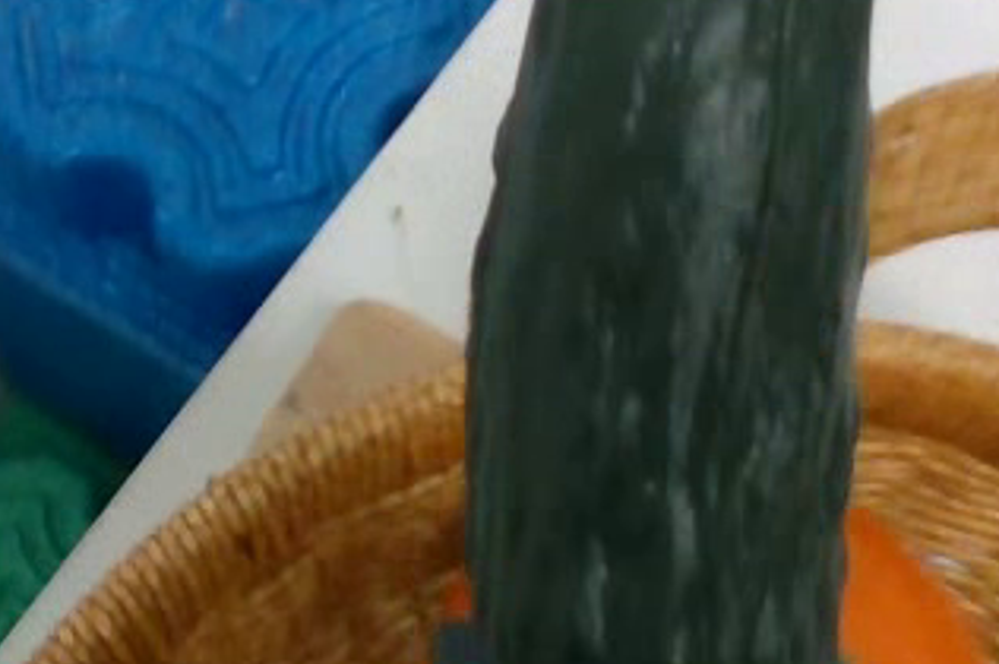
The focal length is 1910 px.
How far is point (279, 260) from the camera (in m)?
0.469
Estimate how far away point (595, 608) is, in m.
0.151
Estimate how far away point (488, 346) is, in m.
0.159
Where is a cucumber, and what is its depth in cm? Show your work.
Pixel: (678, 384)
Opposite edges: (467, 367), (856, 386)
Size in the image = √((856 - 467)² + (386 - 367)²) = 389 px
True size ≈ 3.1 cm
Distance = focal length × true size / size in the image = 1910 × 3.1 / 389 = 15.2 cm
